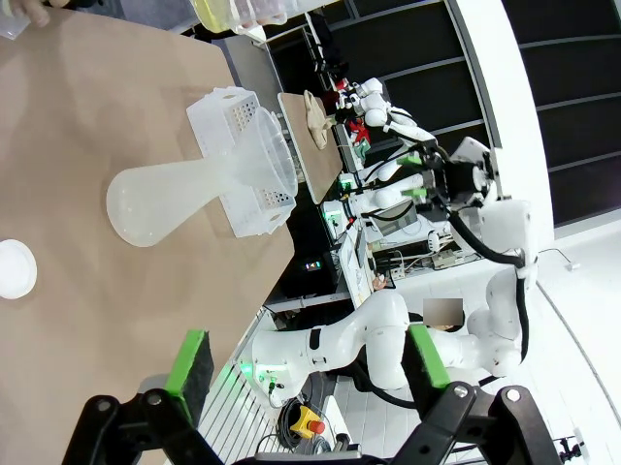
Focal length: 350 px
- I'm wondering how far point (151, 150) is from point (446, 277). Answer in meters. No need to be exact.
= 4.3
- How far away from the viewer does point (421, 18) sit (meters)? No need to be exact.
= 3.6
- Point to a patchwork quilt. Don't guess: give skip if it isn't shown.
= skip
- Do you see a brown desk anywhere?
= Yep.
